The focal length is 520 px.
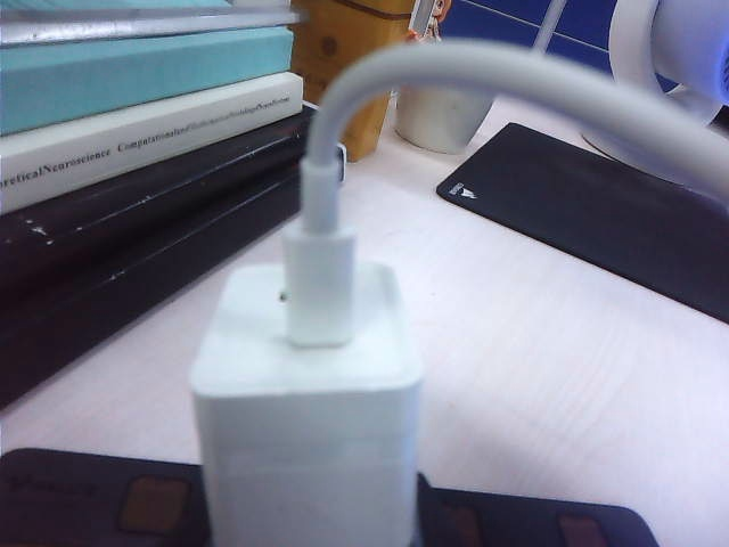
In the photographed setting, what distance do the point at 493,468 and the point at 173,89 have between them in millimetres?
232

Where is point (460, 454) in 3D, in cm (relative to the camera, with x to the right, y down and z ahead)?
(3.6, 7.6, 21.9)

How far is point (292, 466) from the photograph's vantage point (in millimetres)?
86

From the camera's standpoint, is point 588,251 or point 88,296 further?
point 588,251

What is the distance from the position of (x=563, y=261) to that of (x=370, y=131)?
0.19 m

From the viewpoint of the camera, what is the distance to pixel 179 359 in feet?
0.72

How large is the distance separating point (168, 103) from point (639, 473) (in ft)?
0.93

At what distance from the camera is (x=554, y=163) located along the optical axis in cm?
57.1

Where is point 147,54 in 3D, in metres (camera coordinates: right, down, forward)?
(-0.102, -0.100, 0.235)

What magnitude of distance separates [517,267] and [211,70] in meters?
0.23

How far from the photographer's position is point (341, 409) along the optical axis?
8.3cm

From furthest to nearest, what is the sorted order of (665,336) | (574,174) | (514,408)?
(574,174), (665,336), (514,408)

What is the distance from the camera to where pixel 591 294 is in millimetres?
362

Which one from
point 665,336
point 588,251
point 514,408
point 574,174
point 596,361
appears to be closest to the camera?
point 514,408

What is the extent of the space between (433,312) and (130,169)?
0.561 ft

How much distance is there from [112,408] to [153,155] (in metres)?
0.12

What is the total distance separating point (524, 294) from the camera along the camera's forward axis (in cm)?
33.8

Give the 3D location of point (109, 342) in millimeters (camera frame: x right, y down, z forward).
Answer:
(-111, 28, 218)

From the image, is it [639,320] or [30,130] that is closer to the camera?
[30,130]

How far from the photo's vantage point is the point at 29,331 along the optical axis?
180 millimetres

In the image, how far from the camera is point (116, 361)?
0.693ft

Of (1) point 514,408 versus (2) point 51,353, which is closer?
(2) point 51,353

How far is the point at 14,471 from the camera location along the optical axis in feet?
0.45
